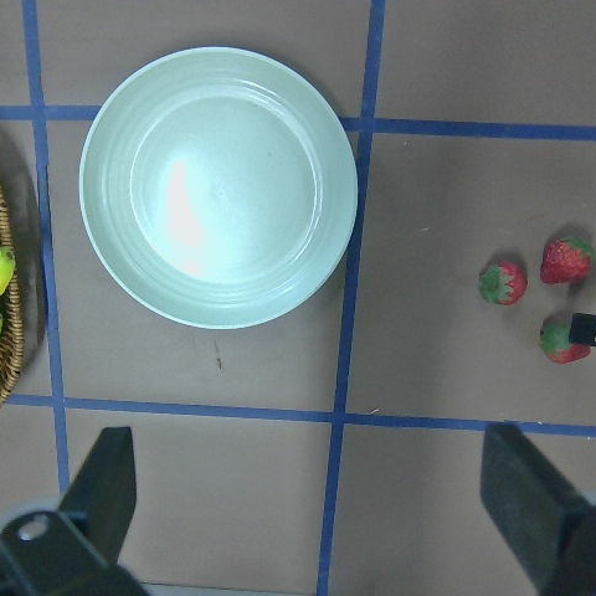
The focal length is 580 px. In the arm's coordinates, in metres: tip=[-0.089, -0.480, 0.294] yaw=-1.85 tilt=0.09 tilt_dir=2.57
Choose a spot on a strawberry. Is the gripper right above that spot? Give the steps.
Strawberry: pixel (569, 257)
Where the gripper would land: (299, 238)
Error right in the picture ~ 0.190 m
Error up in the picture ~ -0.012 m
Picture right, in the arm's axes = (cos(yaw), sin(yaw)) = (cos(-1.85), sin(-1.85)) = (-0.276, -0.961)
Picture up, in the arm's axes = (-sin(yaw), cos(yaw)) = (0.961, -0.276)
Move = error right * picture right + error up * picture up = 0.190 * (-0.276, -0.961) + (-0.012) * (0.961, -0.276) = (-0.064, -0.179) m
New position = tip + move = (-0.089, -0.480) + (-0.064, -0.179) = (-0.153, -0.659) m
Length of the move = sqrt((-0.064)**2 + (-0.179)**2) = 0.190 m
Lined up (within 0.02 m)? 0.190 >= 0.02, so no
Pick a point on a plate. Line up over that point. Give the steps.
Plate: pixel (219, 183)
Where the gripper would land: (299, 238)
Error right in the picture ~ -0.058 m
Error up in the picture ~ 0.042 m
Picture right, in the arm's axes = (cos(yaw), sin(yaw)) = (cos(-1.85), sin(-1.85)) = (-0.276, -0.961)
Picture up, in the arm's axes = (-sin(yaw), cos(yaw)) = (0.961, -0.276)
Move = error right * picture right + error up * picture up = -0.058 * (-0.276, -0.961) + 0.042 * (0.961, -0.276) = (0.056, 0.044) m
New position = tip + move = (-0.089, -0.480) + (0.056, 0.044) = (-0.033, -0.436) m
Length of the move = sqrt(0.056**2 + 0.044**2) = 0.071 m
Lined up already (within 0.02 m)? 0.071 >= 0.02, so no
